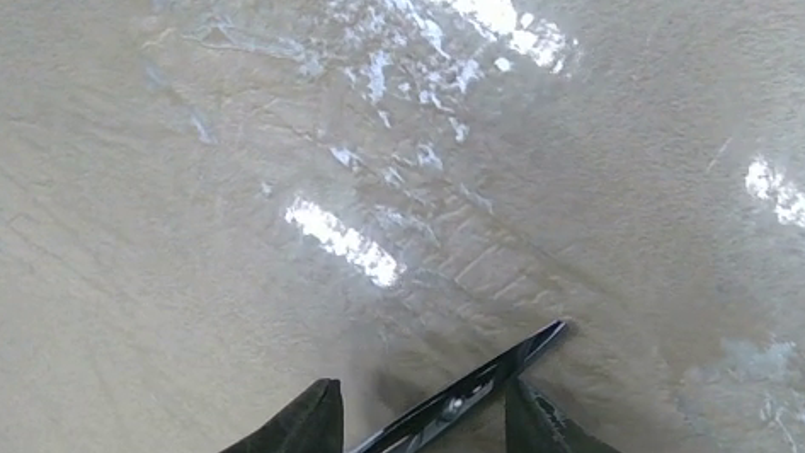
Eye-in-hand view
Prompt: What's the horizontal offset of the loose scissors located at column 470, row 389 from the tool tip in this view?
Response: right by 1.1 cm

